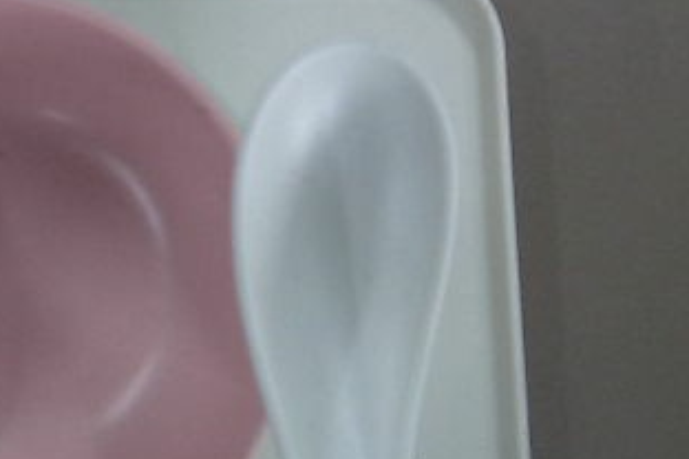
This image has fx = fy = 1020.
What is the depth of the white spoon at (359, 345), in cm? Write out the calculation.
True span ≈ 2.8 cm
Edge pixels: (250, 345), (429, 345)
Apparent span = 429 − 250 = 179 px
Depth = focal length × true span / apparent span = 1020 × 2.8 / 179 = 16.0 cm
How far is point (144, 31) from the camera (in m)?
0.33
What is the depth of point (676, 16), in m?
0.33
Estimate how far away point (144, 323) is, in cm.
27.2
